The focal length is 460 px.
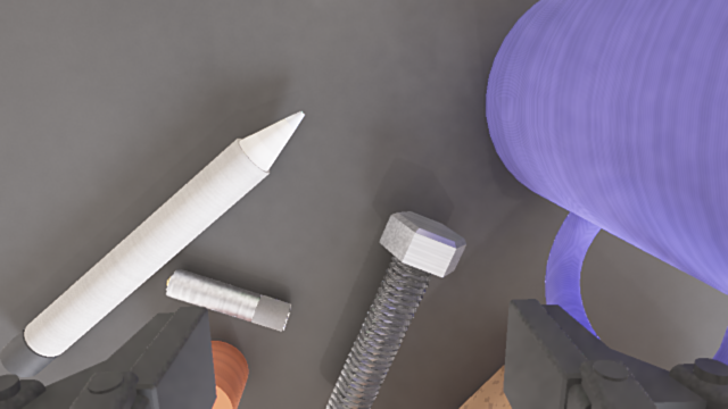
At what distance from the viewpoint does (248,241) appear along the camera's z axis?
0.172 meters

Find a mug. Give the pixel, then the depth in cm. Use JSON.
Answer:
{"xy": [620, 131], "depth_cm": 8.3}

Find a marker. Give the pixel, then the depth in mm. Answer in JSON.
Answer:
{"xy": [147, 249], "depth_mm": 156}

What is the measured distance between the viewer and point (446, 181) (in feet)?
0.555

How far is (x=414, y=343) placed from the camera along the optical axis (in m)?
0.184

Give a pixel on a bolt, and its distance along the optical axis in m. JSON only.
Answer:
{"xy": [395, 303], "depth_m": 0.159}

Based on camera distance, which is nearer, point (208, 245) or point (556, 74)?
point (556, 74)

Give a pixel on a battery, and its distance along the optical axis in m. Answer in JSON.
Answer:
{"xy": [228, 299], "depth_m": 0.167}

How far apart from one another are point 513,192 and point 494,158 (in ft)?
0.049

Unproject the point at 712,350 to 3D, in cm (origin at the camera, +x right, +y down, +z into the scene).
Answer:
(14.3, 6.0, 18.9)

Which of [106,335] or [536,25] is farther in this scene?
[106,335]

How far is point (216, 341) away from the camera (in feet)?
0.593

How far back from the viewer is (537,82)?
11.9cm

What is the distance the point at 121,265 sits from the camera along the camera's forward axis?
0.157 metres

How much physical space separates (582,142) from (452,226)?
0.080m

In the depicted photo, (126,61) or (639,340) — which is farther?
(639,340)

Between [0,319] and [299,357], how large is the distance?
11.4 cm

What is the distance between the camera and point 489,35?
0.158m

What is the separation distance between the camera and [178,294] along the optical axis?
0.542ft

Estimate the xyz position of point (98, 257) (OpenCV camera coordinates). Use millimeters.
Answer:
(-99, 20, 172)

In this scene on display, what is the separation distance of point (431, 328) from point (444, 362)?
0.053 feet
